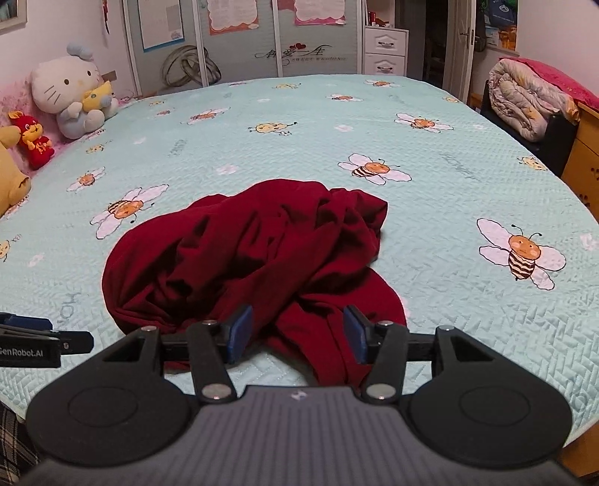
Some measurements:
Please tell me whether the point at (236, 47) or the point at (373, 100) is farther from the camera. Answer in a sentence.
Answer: The point at (236, 47) is the more distant one.
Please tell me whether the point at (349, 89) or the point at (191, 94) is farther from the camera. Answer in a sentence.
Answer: The point at (191, 94) is the more distant one.
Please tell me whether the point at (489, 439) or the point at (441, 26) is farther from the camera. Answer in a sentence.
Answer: The point at (441, 26) is the more distant one.
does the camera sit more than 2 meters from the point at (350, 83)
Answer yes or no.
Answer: No
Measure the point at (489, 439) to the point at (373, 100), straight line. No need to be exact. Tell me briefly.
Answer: roughly 1.13 meters
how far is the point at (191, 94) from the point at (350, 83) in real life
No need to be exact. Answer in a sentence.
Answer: I'd say 0.85 meters.
